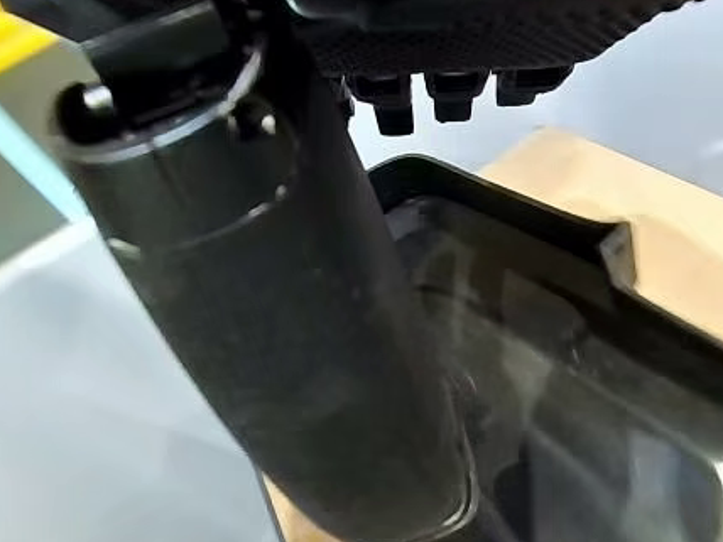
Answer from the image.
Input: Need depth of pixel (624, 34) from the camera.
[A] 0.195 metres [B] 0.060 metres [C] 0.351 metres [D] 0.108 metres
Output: [B]
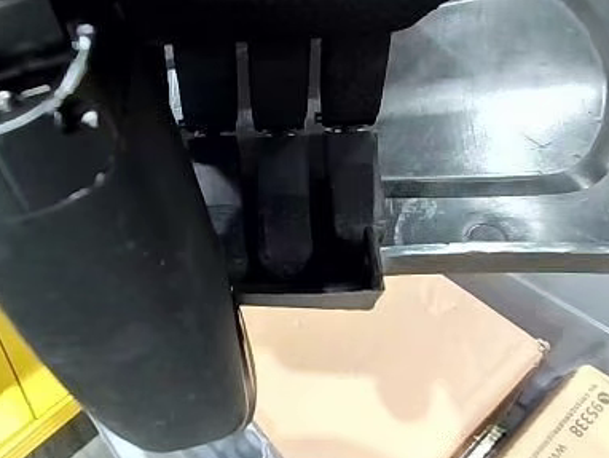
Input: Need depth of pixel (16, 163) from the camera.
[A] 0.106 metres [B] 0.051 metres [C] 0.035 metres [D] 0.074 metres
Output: [B]
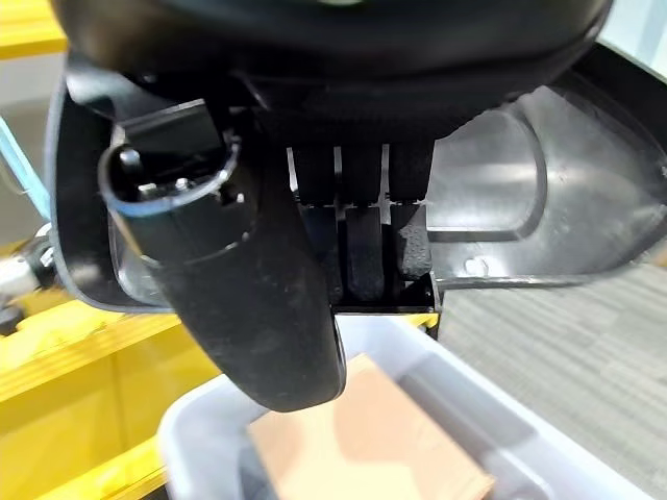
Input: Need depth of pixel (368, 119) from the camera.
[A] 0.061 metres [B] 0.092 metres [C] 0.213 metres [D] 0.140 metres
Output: [A]
